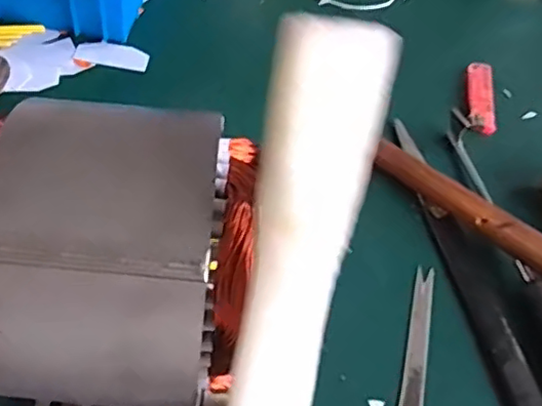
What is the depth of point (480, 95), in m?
0.543
